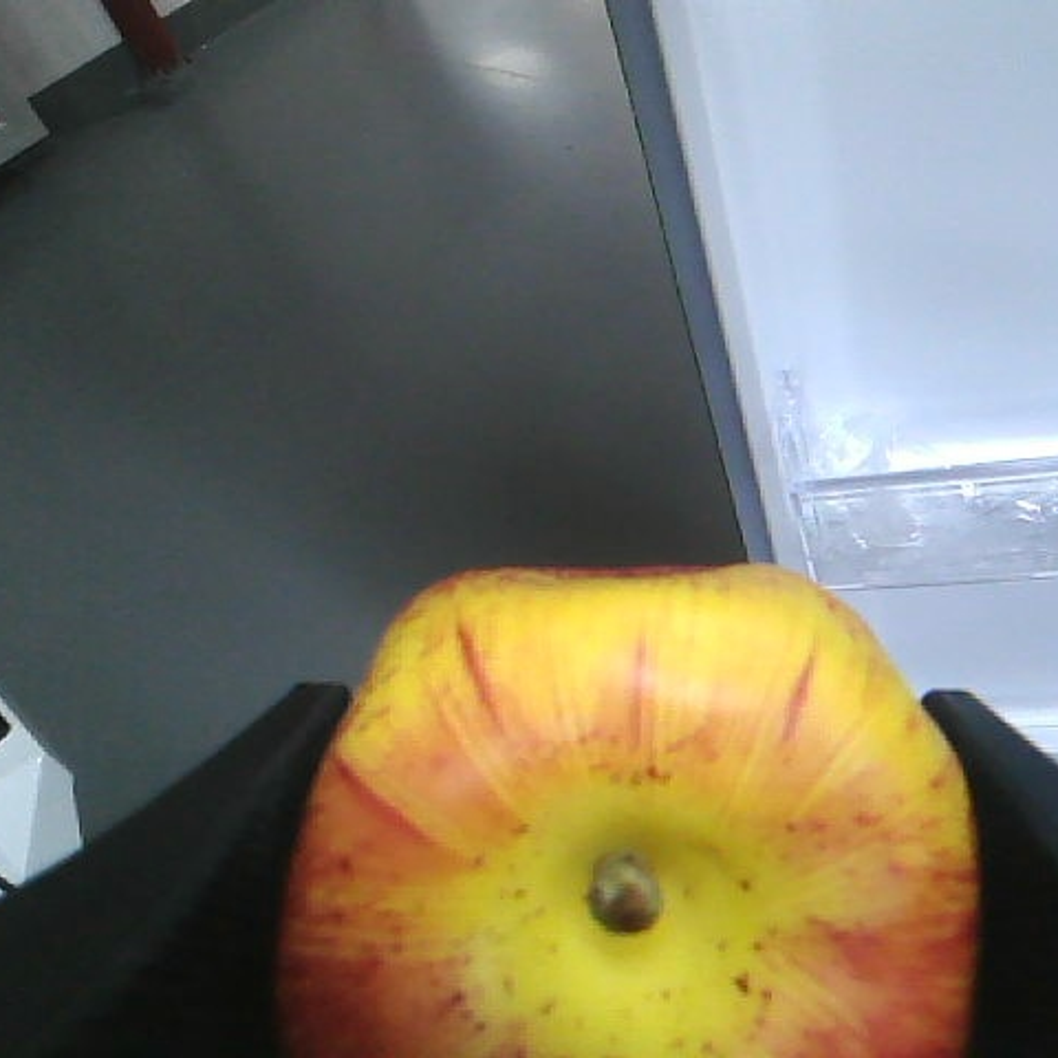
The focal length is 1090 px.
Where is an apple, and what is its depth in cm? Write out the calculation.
Pixel: (644, 814)
Edges: (307, 811), (968, 811)
Size in pixels = 968 − 307 = 661 px
Real size ≈ 5.8 cm
Depth = focal length × real size / size in pixels = 1090 × 5.8 / 661 = 9.6 cm
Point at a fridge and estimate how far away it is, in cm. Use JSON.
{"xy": [1010, 254], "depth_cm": 48.4}
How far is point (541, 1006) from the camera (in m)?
0.087
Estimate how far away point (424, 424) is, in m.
1.851
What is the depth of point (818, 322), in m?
0.517
